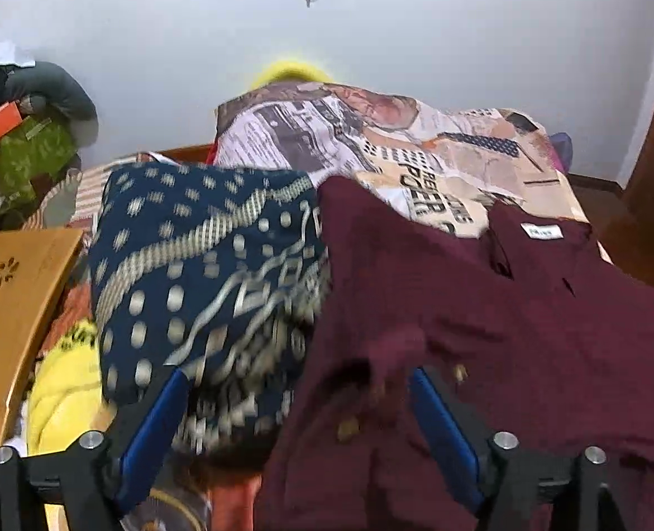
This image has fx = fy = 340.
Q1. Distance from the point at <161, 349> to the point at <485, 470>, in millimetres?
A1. Roughly 134 millimetres.

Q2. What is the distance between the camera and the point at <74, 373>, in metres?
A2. Roughly 0.257 metres.

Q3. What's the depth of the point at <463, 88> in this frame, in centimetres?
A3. Roughly 124.2 centimetres.

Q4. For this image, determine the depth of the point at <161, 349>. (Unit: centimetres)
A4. Roughly 13.7 centimetres.

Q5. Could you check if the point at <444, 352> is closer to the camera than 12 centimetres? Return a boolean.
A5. False

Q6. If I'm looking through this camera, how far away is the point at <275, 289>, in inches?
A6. Roughly 6.4 inches.

